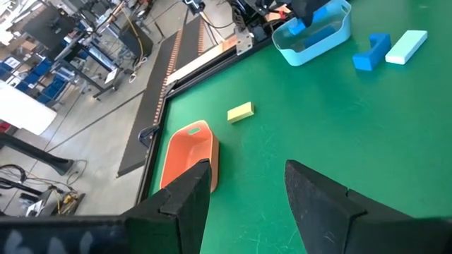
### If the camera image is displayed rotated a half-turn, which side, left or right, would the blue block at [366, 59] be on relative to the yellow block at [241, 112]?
Left.

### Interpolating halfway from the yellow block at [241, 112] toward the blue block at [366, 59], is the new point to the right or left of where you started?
Right.

